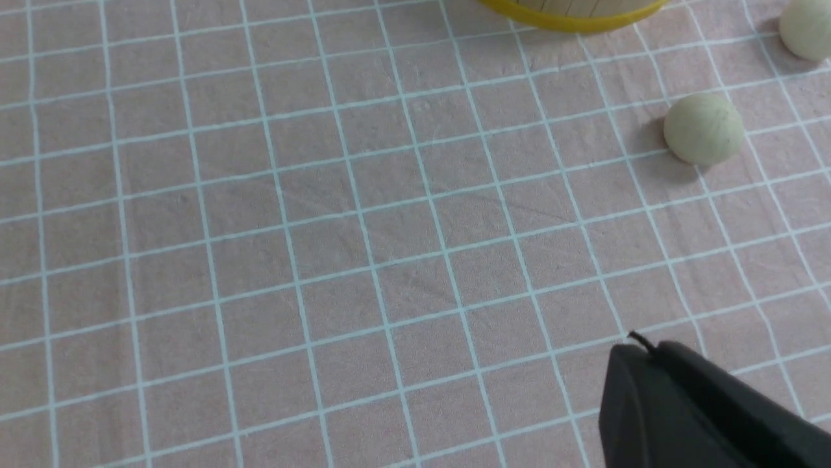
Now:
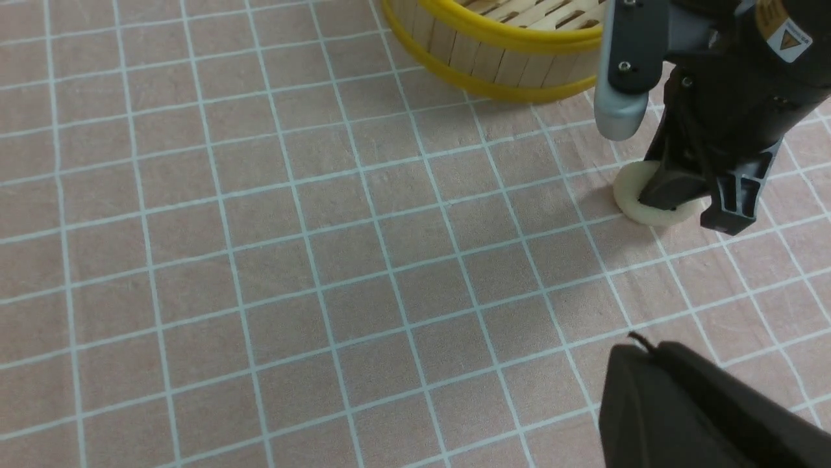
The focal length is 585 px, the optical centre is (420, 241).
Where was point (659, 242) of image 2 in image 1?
[702, 178]
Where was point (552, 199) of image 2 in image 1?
[595, 132]
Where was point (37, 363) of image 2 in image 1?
[93, 268]
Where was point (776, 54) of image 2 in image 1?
moved
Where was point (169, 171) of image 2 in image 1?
[215, 92]
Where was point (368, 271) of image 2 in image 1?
[408, 196]
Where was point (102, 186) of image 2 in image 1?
[151, 103]
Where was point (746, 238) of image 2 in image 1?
[792, 178]
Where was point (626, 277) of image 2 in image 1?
[666, 212]
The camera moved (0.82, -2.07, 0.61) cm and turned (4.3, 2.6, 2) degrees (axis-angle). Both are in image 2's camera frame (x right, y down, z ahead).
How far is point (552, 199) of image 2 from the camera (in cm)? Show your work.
Match in image 1: (595, 132)
Lens distortion: small
Corrected for the turn = (595, 132) rotated by (-4.3, -2.6, -2) degrees = (562, 173)
Disparity in y = 173 - 199 = -26 px
Pixels from centre = 173 - 241 = -68 px
Depth = (focal length * move down - pixels from centre * move ahead) / disparity = (585 * (-2.07) - (-68) * 0.61) / (-26) = (-1210.95 - (-41.48)) / (-26) = -1169.47 / (-26) = 45.0 cm
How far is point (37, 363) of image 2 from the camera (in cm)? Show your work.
Match in image 1: (93, 268)
Lens distortion: small
Corrected for the turn = (93, 268) rotated by (-4.3, -2.6, -2) degrees = (57, 326)
Disparity in y = 326 - 363 = -37 px
Pixels from centre = 326 - 241 = 85 px
Depth = (focal length * move down - pixels from centre * move ahead) / disparity = (585 * (-2.07) - 85 * 0.61) / (-37) = (-1210.95 - 51.85) / (-37) = -1262.8 / (-37) = 34.1 cm
